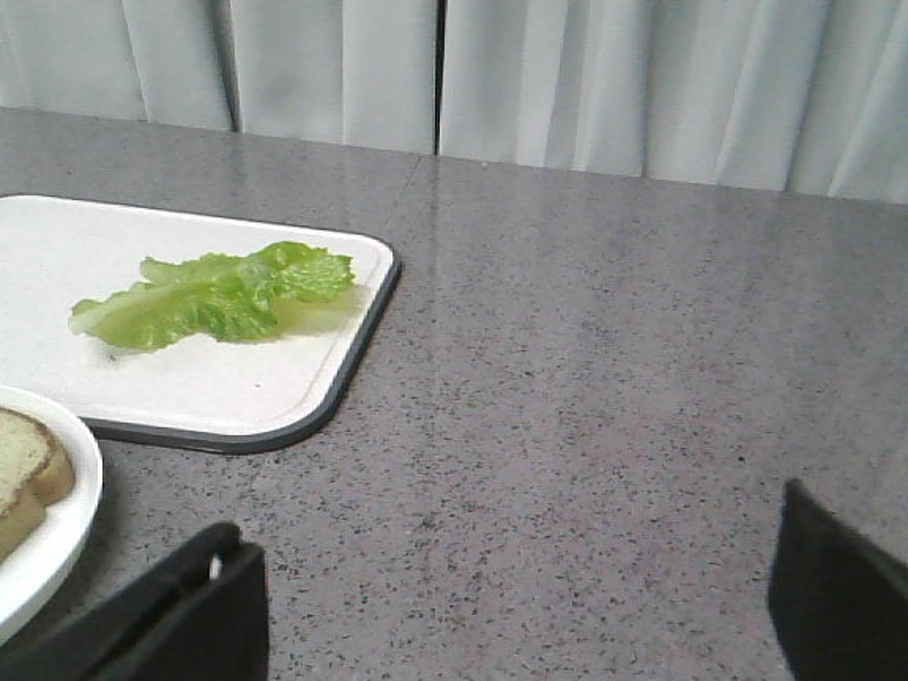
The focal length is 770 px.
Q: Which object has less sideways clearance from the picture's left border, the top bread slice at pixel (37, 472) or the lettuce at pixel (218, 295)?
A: The top bread slice
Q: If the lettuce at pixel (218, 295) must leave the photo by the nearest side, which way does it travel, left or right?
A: Left
